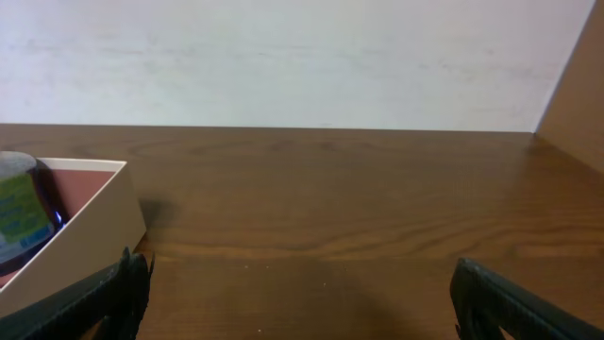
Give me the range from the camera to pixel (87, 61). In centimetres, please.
53.3 centimetres
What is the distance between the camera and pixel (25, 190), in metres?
0.278 metres
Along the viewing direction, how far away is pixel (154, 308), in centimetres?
26.9 centimetres
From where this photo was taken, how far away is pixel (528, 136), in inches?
24.7 inches
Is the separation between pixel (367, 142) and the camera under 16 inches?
no
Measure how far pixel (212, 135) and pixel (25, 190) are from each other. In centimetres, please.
32.1 centimetres
